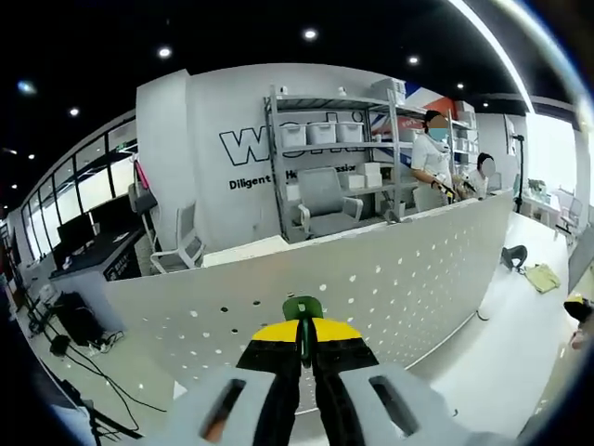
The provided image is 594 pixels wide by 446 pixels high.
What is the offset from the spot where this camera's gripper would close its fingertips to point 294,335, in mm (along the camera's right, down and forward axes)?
(-1, 1, -42)

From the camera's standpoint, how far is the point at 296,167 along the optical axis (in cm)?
248.0

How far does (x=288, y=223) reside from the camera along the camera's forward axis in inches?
86.80

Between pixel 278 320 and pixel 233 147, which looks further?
pixel 233 147

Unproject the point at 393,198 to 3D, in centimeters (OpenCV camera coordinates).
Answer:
(124.4, -39.6, 243.9)

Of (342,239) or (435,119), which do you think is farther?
(435,119)

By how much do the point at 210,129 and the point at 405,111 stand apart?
2.728m

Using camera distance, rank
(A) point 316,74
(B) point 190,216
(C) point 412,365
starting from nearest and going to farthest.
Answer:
(C) point 412,365 → (B) point 190,216 → (A) point 316,74

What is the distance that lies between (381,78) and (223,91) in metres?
2.507

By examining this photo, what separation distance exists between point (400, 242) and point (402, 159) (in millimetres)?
3350

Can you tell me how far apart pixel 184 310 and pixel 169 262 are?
1.873 meters

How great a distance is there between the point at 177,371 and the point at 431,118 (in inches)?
76.55

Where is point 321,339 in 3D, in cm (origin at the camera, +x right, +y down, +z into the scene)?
(0.9, 4.9, 7.6)

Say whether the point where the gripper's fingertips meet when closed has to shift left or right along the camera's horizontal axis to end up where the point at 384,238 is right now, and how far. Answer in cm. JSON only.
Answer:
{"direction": "right", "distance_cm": 6.9}

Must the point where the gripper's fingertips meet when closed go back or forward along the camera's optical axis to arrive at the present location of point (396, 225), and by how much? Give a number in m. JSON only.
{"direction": "forward", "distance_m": 0.024}

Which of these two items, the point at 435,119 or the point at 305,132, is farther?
the point at 305,132

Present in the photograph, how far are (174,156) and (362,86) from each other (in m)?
2.809

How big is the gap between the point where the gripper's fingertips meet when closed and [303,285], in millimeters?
19

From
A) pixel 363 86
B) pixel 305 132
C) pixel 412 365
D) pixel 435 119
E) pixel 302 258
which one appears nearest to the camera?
pixel 302 258

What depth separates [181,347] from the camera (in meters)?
0.133

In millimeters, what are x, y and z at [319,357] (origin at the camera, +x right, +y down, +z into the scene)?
(7, 50, 64)

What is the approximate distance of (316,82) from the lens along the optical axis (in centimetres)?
218.5

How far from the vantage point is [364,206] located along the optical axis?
288.6 centimetres

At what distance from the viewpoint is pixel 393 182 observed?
2357 millimetres

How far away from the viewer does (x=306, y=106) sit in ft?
6.872

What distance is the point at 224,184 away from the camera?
2302 mm

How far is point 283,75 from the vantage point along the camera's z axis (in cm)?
204.7
